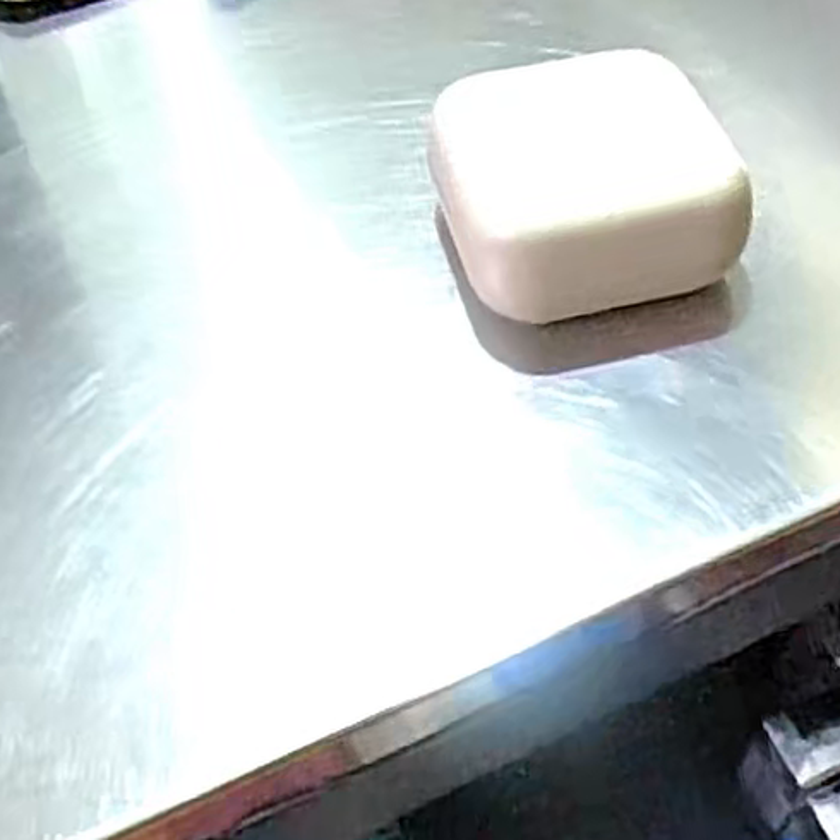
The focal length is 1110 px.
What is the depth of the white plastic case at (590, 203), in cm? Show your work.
Opposite edges: (442, 218), (741, 154)
True size: about 6.8 cm
Size in pixels = sqrt((741 - 442)^2 + (218 - 154)^2) = 306 px
Distance from the camera = focal length * true size / size in pixels = 1110 * 6.8 / 306 = 24.7 cm
